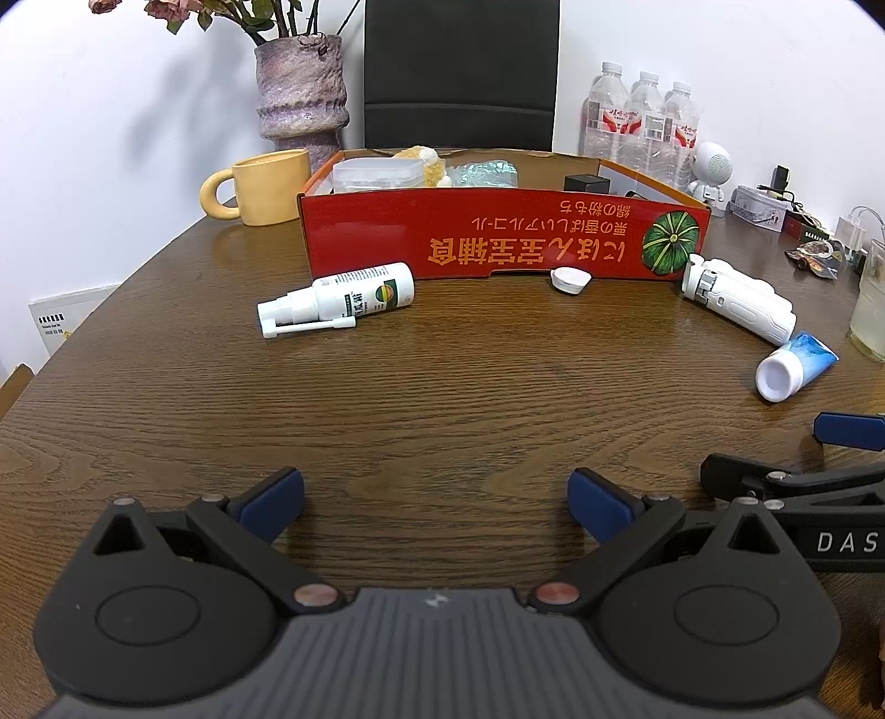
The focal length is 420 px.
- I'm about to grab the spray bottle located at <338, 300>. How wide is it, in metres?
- 0.033 m
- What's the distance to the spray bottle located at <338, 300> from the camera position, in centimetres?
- 23.8 cm
